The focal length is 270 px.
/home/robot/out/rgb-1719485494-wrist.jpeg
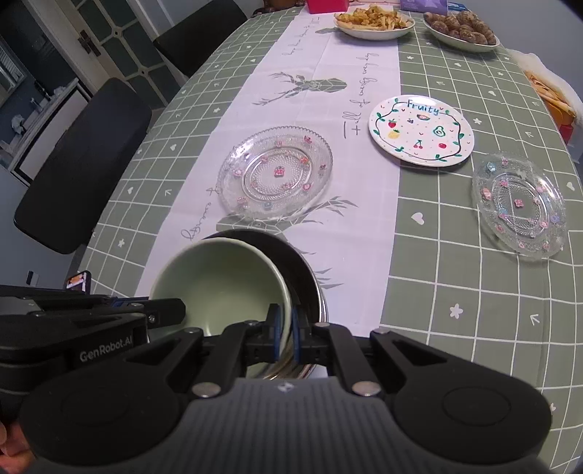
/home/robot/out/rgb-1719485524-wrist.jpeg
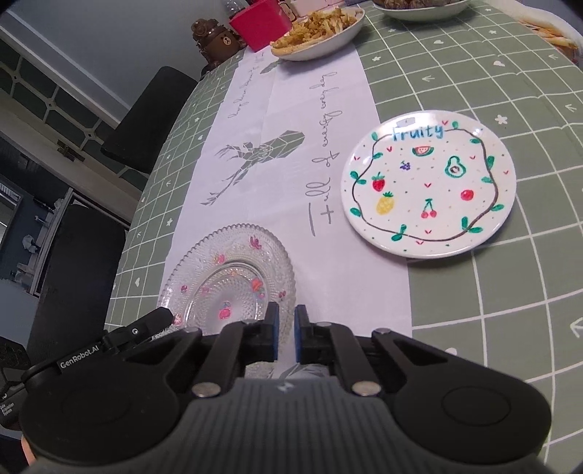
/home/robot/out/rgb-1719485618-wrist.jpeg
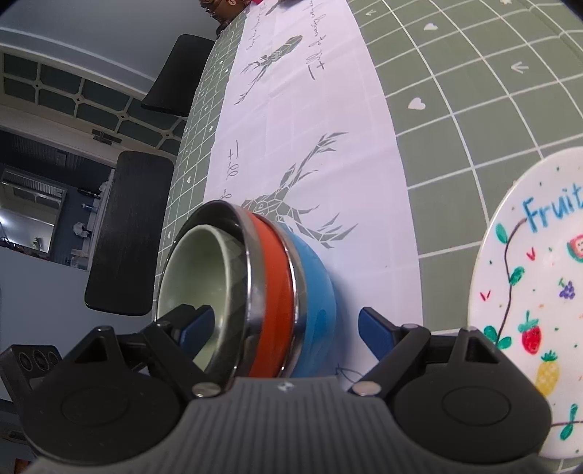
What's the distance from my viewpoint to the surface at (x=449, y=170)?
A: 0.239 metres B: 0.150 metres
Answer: B
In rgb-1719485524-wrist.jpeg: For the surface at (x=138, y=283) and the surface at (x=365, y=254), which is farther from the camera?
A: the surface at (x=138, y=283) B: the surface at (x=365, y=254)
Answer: A
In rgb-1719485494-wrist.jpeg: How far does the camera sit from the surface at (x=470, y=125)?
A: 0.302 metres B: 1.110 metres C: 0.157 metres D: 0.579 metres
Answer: A
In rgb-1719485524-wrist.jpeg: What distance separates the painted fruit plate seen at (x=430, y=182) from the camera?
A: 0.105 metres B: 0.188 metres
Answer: B
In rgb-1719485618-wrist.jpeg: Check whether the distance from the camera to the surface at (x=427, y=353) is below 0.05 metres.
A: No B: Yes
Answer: A
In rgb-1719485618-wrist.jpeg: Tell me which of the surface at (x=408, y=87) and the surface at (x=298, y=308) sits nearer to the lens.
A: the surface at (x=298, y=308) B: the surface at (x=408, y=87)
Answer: A
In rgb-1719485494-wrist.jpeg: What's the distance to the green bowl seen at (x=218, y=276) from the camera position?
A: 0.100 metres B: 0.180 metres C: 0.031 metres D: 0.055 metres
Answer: B
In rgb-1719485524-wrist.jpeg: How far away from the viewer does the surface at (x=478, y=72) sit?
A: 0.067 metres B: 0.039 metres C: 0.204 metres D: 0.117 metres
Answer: C
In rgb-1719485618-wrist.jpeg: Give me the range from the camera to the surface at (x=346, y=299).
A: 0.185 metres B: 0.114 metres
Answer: A
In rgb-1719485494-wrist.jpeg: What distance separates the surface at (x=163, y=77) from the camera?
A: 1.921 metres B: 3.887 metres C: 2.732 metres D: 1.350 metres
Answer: D
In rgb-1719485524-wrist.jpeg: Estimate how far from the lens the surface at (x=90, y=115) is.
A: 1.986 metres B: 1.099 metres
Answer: B
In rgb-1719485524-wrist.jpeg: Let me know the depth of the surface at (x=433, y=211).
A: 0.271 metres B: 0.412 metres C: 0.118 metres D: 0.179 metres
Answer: D
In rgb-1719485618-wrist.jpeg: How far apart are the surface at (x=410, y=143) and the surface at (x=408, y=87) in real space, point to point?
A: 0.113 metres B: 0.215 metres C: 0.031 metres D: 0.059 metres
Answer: D
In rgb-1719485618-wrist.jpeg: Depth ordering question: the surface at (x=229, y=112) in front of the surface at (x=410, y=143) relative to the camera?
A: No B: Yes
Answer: A
